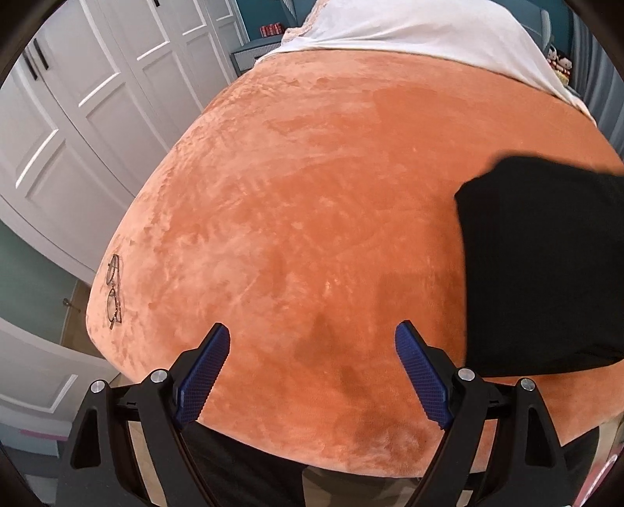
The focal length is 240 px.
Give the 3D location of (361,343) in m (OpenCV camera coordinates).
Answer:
(0.046, 0.079, 0.221)

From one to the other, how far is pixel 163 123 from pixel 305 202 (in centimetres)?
120.7

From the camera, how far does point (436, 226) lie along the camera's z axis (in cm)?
27.1

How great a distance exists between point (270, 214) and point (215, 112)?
0.46m

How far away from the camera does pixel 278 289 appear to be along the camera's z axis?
261 mm

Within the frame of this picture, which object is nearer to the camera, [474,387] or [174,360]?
[474,387]

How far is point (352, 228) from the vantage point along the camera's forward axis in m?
0.29

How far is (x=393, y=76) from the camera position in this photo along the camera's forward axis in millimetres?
505

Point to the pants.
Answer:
[546,272]

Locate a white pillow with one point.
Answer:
(429, 31)

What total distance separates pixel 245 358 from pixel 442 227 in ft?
0.90

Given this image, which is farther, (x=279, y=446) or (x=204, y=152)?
(x=204, y=152)

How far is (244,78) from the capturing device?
0.65 metres

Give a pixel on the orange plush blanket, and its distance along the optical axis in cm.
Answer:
[312,195], 32.4 cm

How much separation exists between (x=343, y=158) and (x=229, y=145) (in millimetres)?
242

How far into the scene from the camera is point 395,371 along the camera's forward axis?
20.2 centimetres

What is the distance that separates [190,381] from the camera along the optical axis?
71mm

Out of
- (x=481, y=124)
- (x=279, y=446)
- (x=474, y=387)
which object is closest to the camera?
(x=474, y=387)

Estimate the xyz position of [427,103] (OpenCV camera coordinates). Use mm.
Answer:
(259, -358, 413)

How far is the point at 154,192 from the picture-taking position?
397 millimetres
